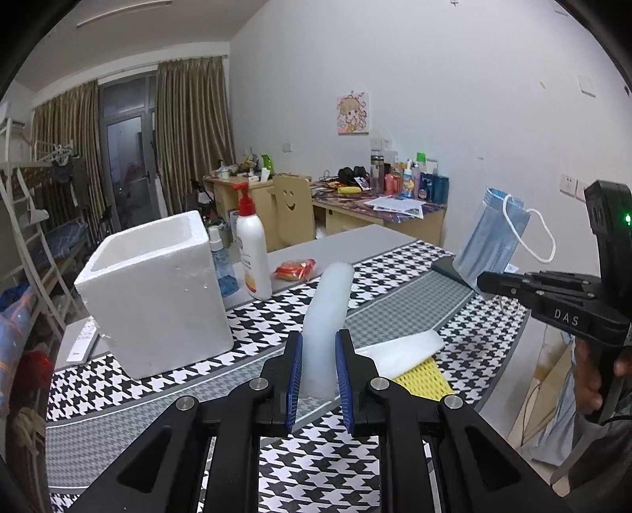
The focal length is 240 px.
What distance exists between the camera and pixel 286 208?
4.376ft

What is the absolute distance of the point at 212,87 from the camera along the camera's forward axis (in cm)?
261.3

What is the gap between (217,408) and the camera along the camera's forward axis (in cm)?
6.4

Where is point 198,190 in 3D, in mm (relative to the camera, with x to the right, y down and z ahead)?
(-1564, -1110, 2767)

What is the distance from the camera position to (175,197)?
3.003 meters

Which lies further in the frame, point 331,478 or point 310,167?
point 310,167

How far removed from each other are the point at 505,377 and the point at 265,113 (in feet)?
9.664

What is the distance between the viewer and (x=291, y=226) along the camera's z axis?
136.2 centimetres

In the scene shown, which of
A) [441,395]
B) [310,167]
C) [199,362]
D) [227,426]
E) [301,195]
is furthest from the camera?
[310,167]

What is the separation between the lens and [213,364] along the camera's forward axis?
0.289 meters

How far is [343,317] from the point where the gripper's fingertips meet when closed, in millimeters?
19

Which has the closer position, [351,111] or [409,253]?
[409,253]

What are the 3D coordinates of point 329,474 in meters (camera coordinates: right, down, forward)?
(0.010, 0.184, 0.167)

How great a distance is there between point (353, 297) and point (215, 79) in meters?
4.066

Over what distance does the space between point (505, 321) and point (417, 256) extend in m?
0.275

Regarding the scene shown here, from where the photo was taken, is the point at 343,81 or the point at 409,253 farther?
the point at 343,81

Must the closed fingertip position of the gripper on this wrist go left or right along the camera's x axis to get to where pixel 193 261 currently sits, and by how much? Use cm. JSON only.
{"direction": "left", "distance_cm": 13.1}

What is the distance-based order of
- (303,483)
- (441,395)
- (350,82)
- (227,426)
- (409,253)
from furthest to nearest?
(350,82) → (409,253) → (441,395) → (303,483) → (227,426)

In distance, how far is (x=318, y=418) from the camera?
0.739 ft

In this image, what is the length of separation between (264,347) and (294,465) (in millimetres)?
170

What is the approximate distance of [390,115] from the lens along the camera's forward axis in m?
1.193

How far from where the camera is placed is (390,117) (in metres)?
1.196

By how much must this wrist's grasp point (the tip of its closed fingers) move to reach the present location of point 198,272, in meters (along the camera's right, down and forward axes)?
(-0.128, -0.037, 0.110)

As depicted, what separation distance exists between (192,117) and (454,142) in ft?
11.410

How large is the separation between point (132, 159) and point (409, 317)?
4.007m

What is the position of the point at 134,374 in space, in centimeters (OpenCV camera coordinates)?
(-24.8, 13.4, 23.8)

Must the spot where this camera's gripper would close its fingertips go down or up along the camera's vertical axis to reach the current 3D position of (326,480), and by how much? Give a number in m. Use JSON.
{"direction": "down", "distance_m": 0.151}
